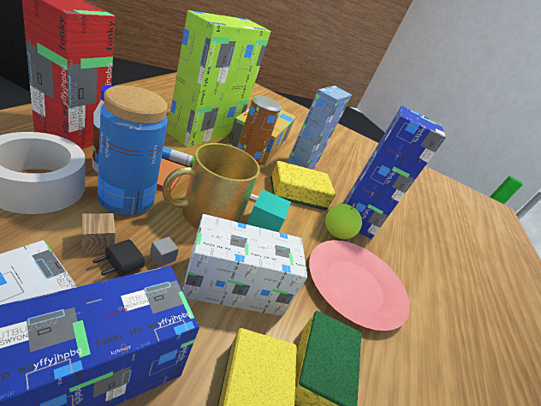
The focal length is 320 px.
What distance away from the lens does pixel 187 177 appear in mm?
540

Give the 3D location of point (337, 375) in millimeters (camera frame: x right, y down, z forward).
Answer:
(65, 166, 311)

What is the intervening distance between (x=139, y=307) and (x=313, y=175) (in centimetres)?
42.8

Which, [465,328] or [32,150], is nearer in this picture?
[32,150]

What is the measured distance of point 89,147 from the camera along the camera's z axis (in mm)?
513

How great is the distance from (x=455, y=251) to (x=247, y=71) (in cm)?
54.8

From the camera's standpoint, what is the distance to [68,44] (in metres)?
0.398

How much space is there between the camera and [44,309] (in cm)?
22.3

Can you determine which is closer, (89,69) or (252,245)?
(252,245)

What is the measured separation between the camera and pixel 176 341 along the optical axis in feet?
0.810

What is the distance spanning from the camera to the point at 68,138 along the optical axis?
1.550 ft

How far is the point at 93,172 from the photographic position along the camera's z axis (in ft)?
1.548

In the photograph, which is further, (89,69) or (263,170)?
(263,170)

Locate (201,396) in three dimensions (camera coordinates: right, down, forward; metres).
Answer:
(-0.062, 0.175, 0.292)

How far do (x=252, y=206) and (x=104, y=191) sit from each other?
0.223 meters

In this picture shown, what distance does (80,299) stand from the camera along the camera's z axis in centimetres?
23.7

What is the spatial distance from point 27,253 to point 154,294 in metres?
0.152
